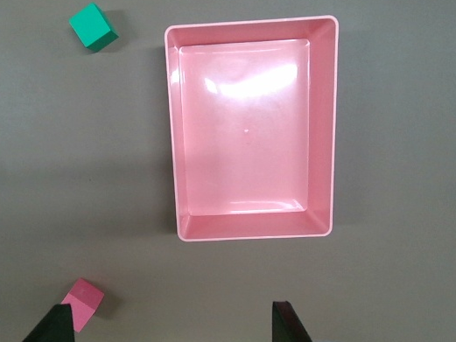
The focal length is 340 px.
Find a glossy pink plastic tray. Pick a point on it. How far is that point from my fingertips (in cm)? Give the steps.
Where the fingertips would meet: pixel (173, 307), depth ≈ 16.4 cm
Glossy pink plastic tray: pixel (252, 82), depth ≈ 57.5 cm
Ahead = object depth - fingertip depth = 57.5 - 16.4 = 41.1 cm
Right of the fingertips ≈ 10.8 cm
Down from the fingertips ≈ -23.2 cm
Total distance = √(ahead² + right² + down²) = √(41.1² + 10.8² + (-23.2)²) = 48.4 cm
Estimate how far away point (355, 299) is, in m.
0.66
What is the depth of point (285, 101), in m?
0.58
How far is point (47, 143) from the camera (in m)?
0.61
